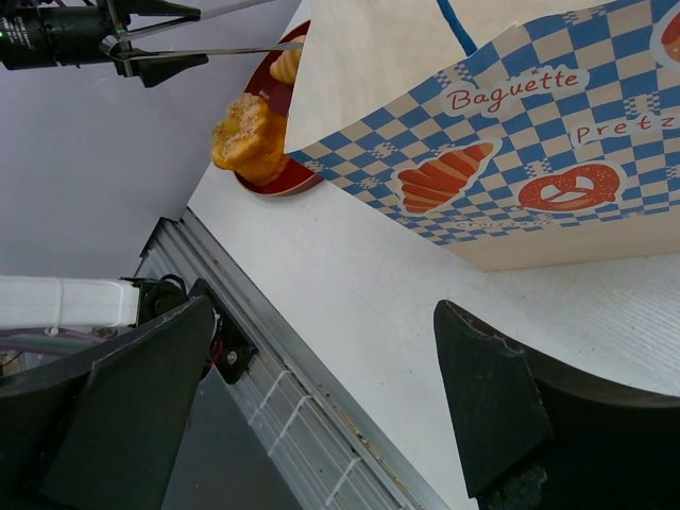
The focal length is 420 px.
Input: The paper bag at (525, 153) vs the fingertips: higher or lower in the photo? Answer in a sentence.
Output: The paper bag at (525, 153) is higher in the photo.
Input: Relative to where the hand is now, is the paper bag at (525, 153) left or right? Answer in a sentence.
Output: The lateral correction needed for the paper bag at (525, 153) is to the right.
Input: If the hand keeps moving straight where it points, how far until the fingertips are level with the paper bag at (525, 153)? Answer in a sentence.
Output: Ignoring sideways offset, the paper bag at (525, 153) is ahead of the fingertips along the tool axis by 0.089 meters.
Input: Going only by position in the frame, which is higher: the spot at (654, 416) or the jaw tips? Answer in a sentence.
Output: In the frame, the jaw tips appear higher than the spot at (654, 416).
